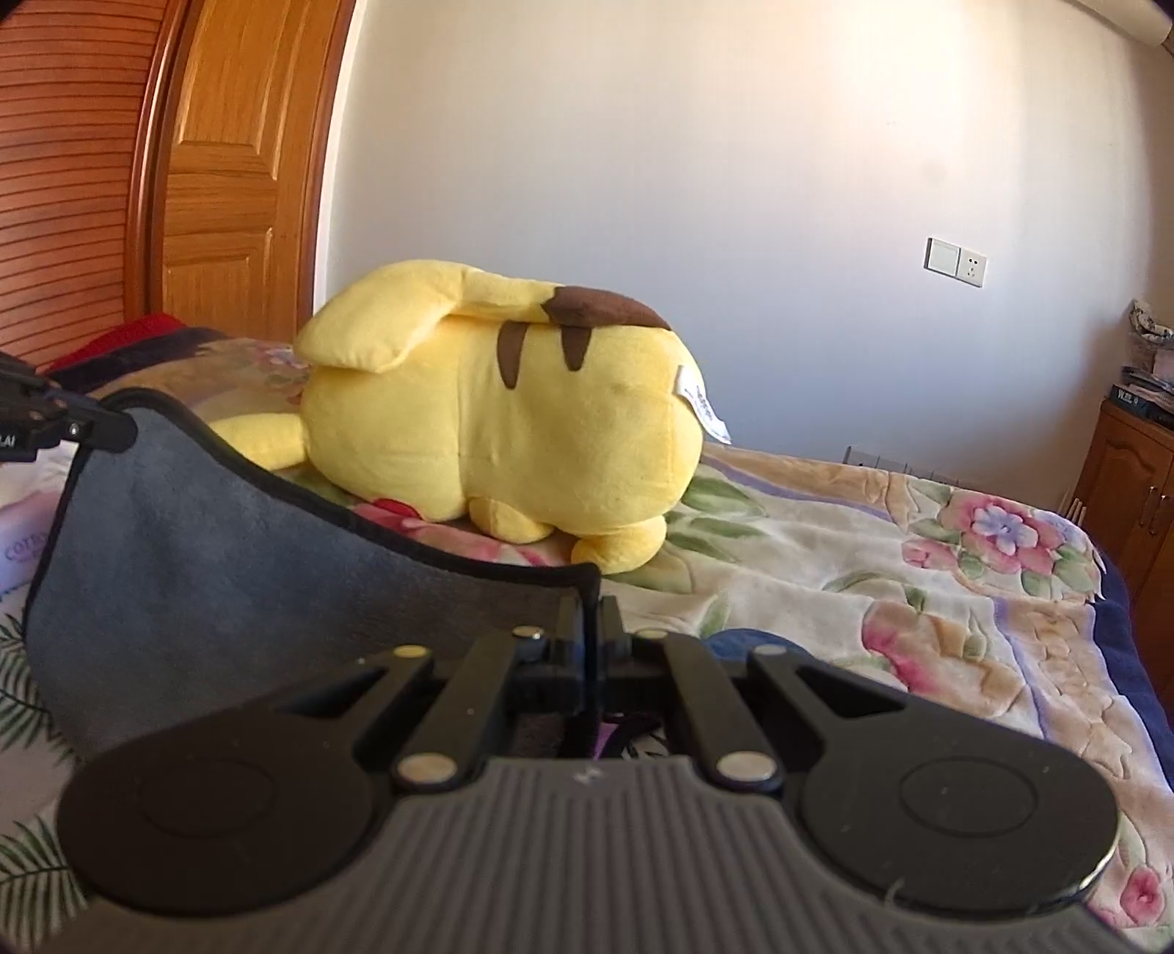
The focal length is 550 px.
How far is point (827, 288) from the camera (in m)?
1.186
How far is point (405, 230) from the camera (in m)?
1.473
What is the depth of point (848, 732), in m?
0.059
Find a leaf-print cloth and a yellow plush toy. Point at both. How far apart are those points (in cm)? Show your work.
Leaf-print cloth: at (960, 597), depth ≈ 43.0 cm
Yellow plush toy: at (519, 405), depth ≈ 42.4 cm
Difference across the image ≈ 44.9 cm
Depth difference = 43.0 - 42.4 = 0.6 cm
Total distance = √(difference across the image² + depth difference²) = √(44.9² + 0.6²) = 44.9 cm
